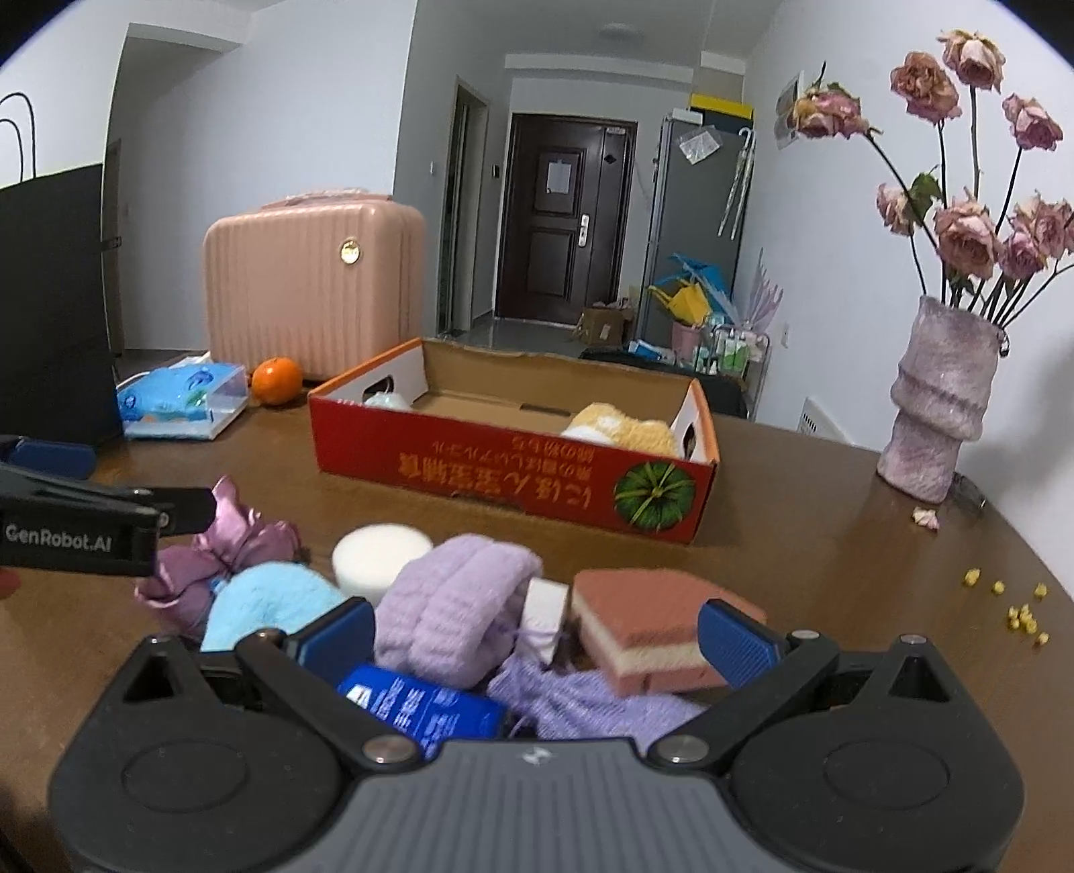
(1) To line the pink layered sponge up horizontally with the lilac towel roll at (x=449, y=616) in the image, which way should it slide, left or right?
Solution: Left.
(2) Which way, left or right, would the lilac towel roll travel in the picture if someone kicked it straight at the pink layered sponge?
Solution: Right.
